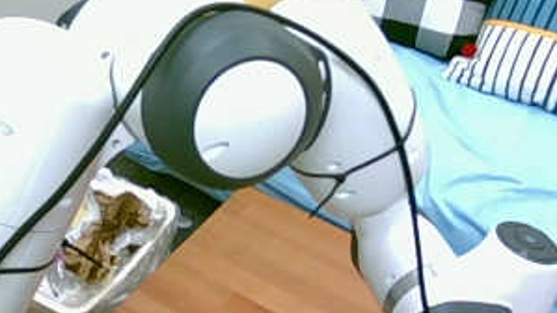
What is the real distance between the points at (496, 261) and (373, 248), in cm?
12.4
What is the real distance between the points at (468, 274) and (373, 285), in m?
0.10
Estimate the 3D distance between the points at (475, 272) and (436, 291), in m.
0.04
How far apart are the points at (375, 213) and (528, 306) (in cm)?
27.9
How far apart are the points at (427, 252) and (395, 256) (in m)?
0.03
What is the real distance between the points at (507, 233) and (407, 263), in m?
0.10
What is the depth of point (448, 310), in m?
0.72
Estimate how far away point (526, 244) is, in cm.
73.7
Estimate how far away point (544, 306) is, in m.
0.76
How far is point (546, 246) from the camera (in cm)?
74.2
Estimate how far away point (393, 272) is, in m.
0.78
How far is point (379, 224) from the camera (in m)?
0.58
